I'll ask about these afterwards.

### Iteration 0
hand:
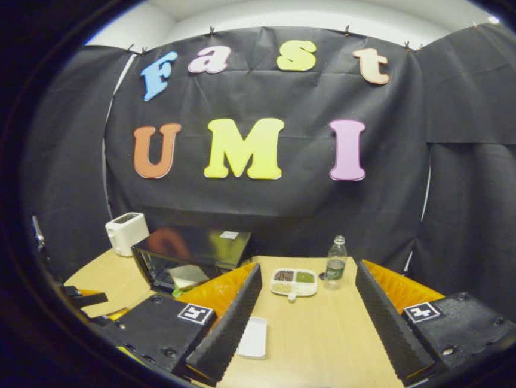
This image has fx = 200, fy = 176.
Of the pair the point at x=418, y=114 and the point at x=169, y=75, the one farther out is the point at x=169, y=75.
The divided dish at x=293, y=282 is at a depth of 57.5 centimeters.
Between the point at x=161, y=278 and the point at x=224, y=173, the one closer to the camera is the point at x=161, y=278.

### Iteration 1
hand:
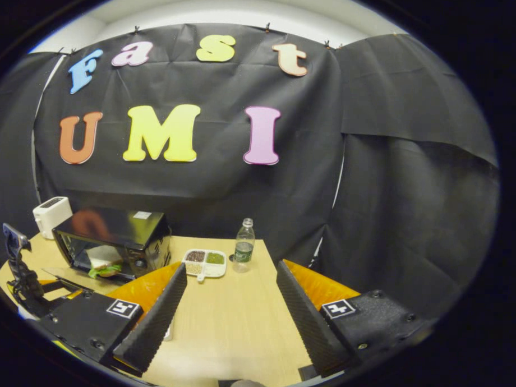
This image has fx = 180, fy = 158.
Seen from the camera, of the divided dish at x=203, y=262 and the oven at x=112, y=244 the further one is the divided dish.

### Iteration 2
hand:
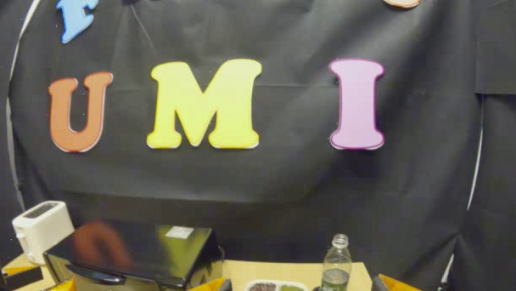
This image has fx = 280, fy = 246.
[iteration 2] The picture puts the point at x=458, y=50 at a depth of 64.2 centimeters.
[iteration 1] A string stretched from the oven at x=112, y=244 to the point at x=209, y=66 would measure 86.7 centimeters.
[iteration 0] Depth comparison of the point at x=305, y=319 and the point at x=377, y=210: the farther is the point at x=377, y=210.
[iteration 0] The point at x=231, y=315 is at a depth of 7.8 centimeters.
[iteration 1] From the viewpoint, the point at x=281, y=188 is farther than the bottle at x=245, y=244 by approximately 28.2 centimeters.
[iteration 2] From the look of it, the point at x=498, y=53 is 51.8 centimeters from the camera.
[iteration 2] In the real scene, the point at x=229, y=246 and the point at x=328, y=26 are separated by 81.9 centimeters, point to point.
